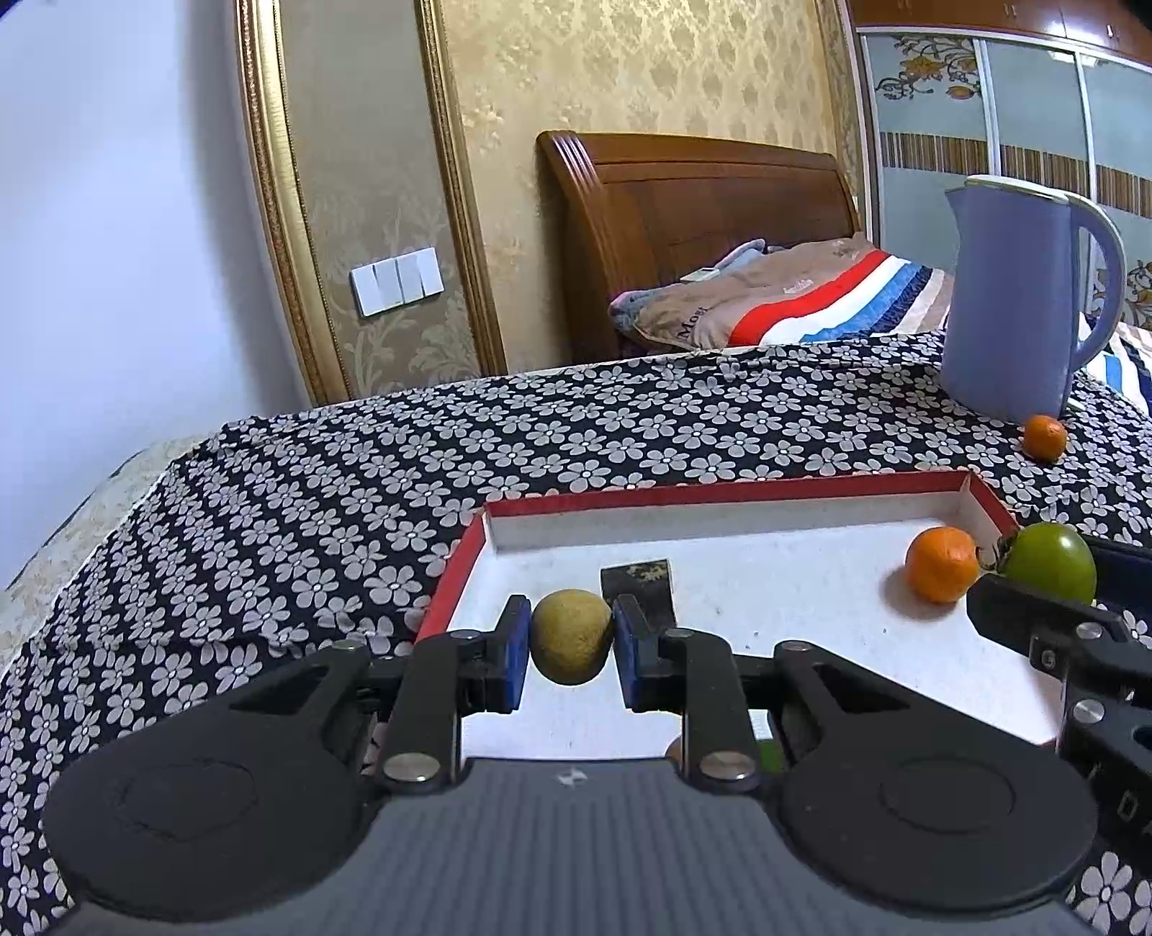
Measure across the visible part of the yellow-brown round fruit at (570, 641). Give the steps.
Actual size ≈ 2.6 cm
Opposite edges: (570, 589), (570, 685)
Size in the image = 685 - 589 = 96 px
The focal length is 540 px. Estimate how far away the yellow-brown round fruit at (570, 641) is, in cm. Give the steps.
Distance from the camera = focal length · actual size / size in the image = 540 · 2.6 / 96 = 14.6 cm
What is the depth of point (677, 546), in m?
0.314
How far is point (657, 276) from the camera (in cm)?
124.8
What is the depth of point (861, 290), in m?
1.297
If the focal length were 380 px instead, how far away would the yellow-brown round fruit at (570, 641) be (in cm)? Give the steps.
Distance from the camera = focal length · actual size / size in the image = 380 · 2.6 / 96 = 10.3 cm
